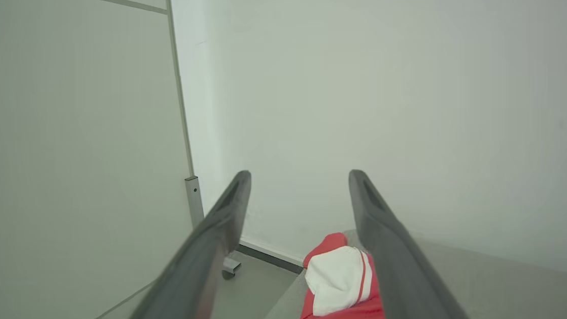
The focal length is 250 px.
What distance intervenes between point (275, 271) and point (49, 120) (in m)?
0.784

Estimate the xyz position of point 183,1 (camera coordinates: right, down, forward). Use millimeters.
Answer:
(-313, -496, 761)

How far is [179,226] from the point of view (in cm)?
87.3

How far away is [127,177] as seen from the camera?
2.334 feet

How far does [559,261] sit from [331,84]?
0.650 m

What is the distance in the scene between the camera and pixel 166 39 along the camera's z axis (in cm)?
74.5

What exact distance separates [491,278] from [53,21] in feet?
3.229

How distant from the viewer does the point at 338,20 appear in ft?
1.996

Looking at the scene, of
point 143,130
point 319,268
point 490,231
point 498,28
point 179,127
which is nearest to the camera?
point 319,268

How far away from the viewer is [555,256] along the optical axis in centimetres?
47.4

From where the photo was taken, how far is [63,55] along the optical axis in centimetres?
55.6

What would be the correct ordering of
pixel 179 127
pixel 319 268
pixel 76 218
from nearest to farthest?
pixel 319 268 → pixel 76 218 → pixel 179 127

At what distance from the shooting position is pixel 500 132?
1.581 ft

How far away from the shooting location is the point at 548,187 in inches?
18.00

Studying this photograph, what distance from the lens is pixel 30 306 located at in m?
0.564

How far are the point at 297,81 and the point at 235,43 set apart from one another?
264mm

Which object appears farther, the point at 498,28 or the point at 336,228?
the point at 336,228

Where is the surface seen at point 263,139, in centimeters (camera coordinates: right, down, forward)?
(-6.6, -6.5, 82.1)

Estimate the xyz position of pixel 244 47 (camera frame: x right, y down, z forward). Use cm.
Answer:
(-12.3, -35.6, 77.8)

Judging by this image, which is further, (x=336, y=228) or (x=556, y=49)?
(x=336, y=228)

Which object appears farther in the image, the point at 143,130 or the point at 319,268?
the point at 143,130

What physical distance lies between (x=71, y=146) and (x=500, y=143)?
973mm

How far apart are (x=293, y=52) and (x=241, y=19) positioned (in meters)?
0.221
